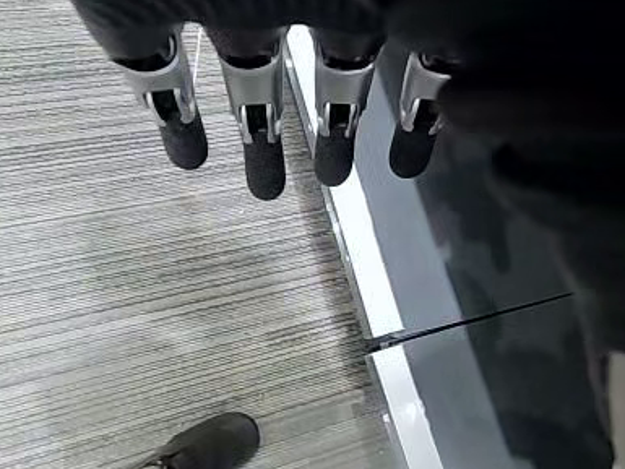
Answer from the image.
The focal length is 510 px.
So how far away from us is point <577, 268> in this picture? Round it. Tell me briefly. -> Around 7 centimetres.
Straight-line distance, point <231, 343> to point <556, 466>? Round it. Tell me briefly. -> roughly 35 centimetres
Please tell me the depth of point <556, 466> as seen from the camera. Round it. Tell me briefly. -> Close to 47 centimetres.
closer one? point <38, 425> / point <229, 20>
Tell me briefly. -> Point <229, 20>, by the look of it.
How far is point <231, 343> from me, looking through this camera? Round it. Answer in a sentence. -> I'd estimate 58 centimetres.
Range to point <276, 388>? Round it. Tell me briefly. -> 58 centimetres from the camera.
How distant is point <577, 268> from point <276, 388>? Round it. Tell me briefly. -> Roughly 55 centimetres.
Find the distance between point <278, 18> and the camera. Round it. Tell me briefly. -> Maybe 8 centimetres.
